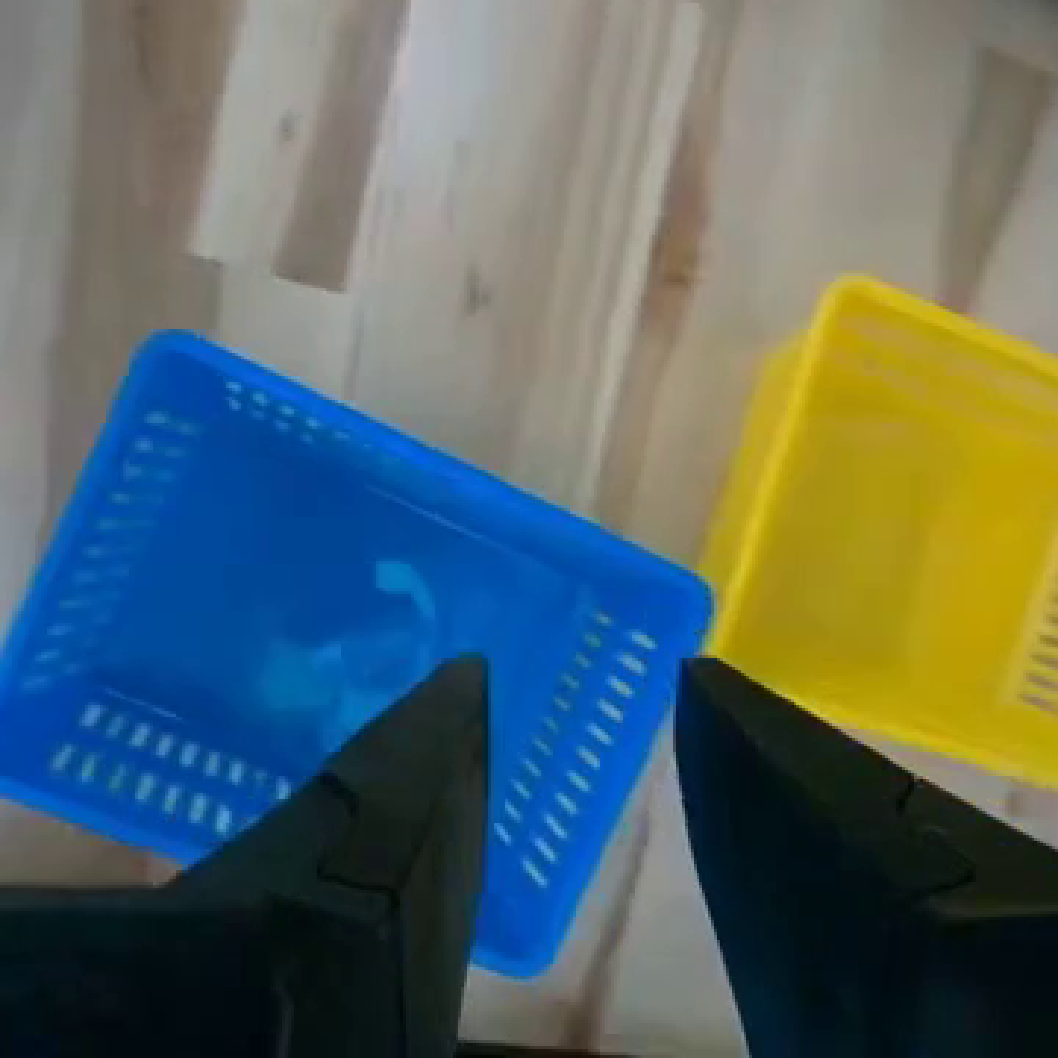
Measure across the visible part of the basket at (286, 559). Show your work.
Actual size ≈ 15.4 cm
Edge pixels: (53, 544), (621, 807)
Apparent size = sqrt((621 - 53)^2 + (807 - 544)^2) = 626 px
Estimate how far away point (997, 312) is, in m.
0.323
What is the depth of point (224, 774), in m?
0.267
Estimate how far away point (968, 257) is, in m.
0.319
